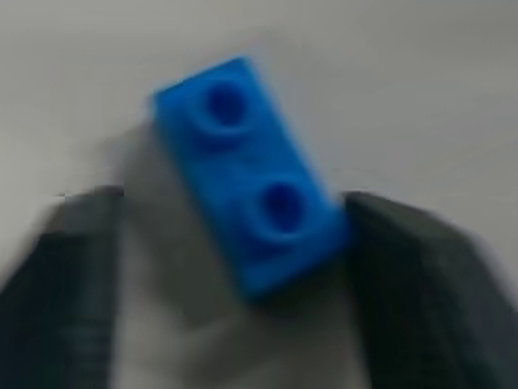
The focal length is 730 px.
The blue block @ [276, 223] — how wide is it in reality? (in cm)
roughly 1.5 cm
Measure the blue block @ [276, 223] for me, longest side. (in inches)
That's around 1.2 in.
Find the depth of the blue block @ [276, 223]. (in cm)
Approximately 9.8 cm.
